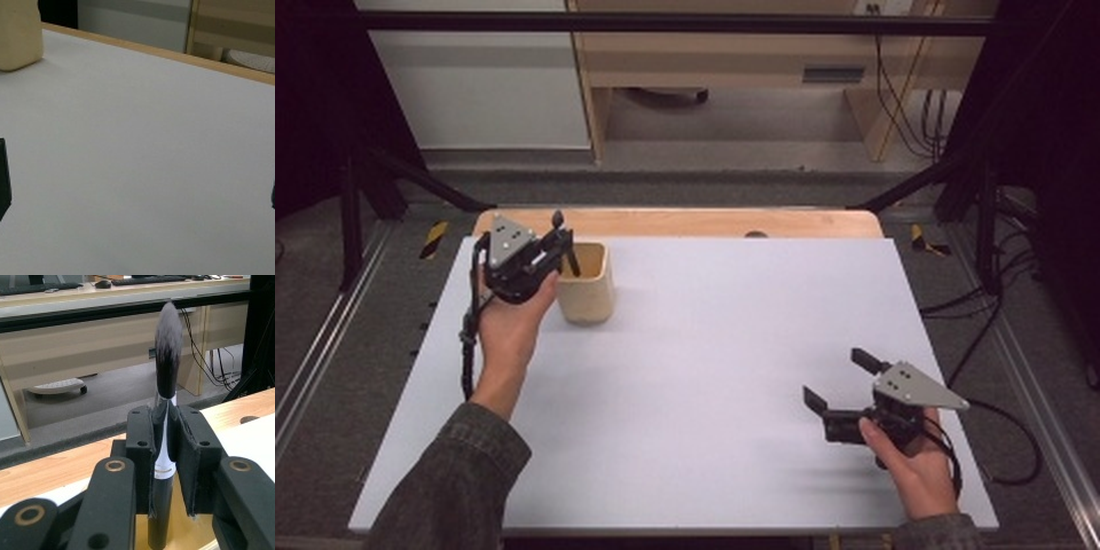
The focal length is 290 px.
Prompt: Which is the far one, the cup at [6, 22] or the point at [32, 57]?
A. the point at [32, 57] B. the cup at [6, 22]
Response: A.

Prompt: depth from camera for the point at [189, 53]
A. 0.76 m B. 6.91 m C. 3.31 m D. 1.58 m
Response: D.

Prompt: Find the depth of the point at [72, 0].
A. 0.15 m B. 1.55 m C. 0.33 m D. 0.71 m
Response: B.

